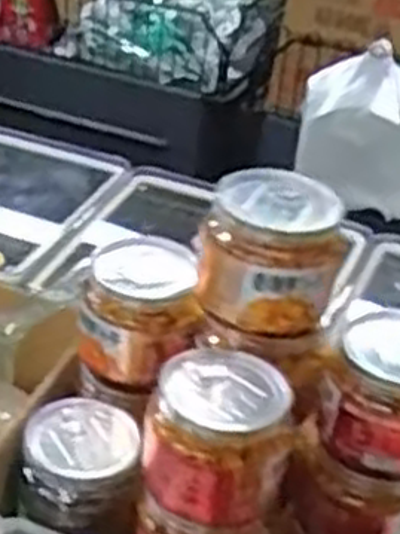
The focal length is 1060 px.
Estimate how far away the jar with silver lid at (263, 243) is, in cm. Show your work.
Opposite edges: (272, 168), (272, 338)
Real size ≈ 13.4 cm
Apparent size = 338 - 168 = 170 px
Depth = focal length · real size / apparent size = 1060 · 13.4 / 170 = 83.6 cm
